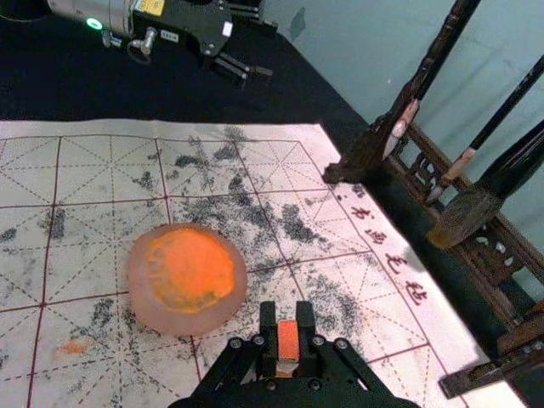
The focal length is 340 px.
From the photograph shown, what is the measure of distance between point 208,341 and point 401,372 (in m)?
0.15

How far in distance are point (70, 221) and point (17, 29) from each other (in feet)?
1.36

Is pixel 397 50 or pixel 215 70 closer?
pixel 215 70

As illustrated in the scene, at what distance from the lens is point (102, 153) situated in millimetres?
360

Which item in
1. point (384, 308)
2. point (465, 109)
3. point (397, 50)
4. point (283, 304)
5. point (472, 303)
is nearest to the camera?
point (283, 304)

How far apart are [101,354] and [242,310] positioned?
0.10 metres

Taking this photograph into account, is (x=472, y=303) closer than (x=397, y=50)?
Yes

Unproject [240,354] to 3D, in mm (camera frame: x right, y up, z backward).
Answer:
(-12, -62, -137)

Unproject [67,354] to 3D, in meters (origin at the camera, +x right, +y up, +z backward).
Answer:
(-0.134, -0.100, -0.220)

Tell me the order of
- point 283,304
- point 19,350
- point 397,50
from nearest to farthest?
point 19,350, point 283,304, point 397,50

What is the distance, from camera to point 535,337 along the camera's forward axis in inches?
9.12

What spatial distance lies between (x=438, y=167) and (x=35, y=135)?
0.42 meters

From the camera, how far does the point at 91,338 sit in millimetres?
231

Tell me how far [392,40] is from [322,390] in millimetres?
543

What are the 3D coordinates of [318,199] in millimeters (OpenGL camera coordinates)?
(57, 6, -396)

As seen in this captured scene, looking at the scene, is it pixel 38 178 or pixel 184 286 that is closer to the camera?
pixel 184 286

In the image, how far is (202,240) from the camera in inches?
11.53

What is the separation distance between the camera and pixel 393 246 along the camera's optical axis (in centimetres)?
36.8

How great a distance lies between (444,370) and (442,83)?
0.35 m

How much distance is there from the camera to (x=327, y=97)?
1.984ft

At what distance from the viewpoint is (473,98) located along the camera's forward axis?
0.41 meters

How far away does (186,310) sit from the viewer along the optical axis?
245mm

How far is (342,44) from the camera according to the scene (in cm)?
61.9
